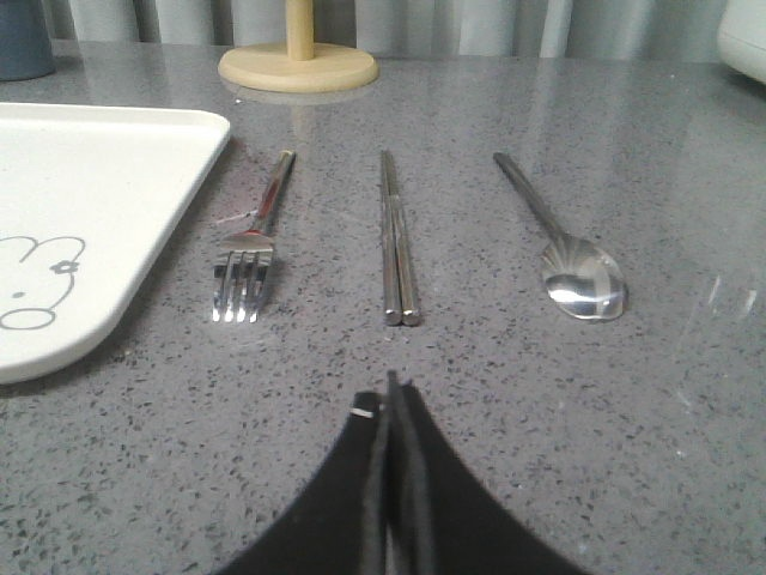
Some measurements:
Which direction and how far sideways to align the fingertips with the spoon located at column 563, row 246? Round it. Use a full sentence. The left/right gap between the gripper fingers and the spoon located at column 563, row 246 measures 3 inches right.
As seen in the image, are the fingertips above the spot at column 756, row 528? Yes.
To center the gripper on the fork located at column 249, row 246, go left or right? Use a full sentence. Compared with the jaws, the fork located at column 249, row 246 is off to the left.
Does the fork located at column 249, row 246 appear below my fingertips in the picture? No.
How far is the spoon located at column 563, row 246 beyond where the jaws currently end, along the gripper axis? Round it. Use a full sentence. The gripper's remaining advance to be level with the spoon located at column 563, row 246 is 7 inches.
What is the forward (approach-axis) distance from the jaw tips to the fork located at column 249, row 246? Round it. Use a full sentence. Counting only the direction the gripper points, the fork located at column 249, row 246 is ahead of the jaw tips by 6 inches.
